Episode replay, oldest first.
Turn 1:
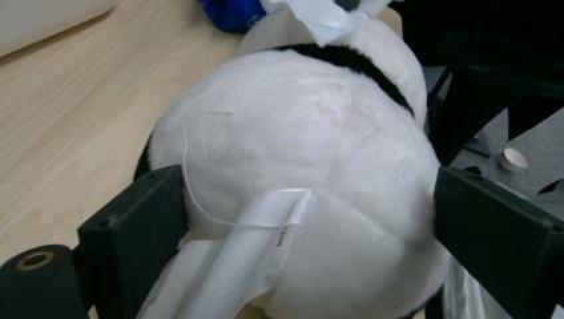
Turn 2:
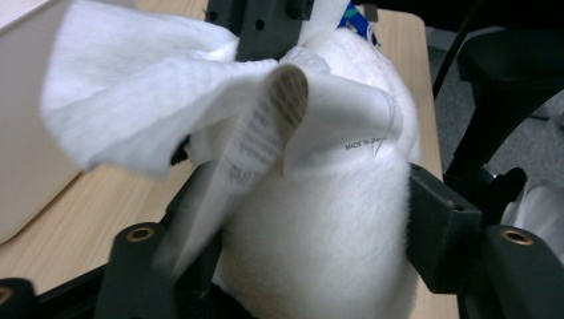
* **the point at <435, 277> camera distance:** 3 inches
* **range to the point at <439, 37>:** 54 inches
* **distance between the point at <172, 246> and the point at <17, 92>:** 9 inches
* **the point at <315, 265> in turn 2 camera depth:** 3 inches
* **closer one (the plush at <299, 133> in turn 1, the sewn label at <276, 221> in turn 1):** the sewn label
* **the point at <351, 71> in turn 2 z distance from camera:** 3 inches
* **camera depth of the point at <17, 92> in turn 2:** 8 inches
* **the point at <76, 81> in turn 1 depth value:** 9 inches
